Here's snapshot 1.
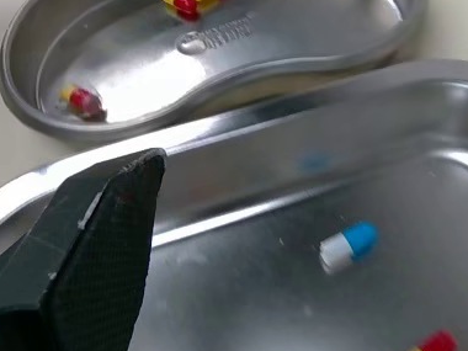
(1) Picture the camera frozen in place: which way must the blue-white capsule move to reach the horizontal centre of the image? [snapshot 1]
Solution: left
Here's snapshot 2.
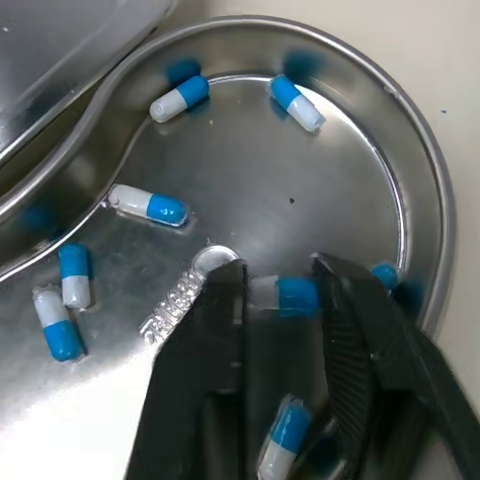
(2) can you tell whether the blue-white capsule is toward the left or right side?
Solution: left
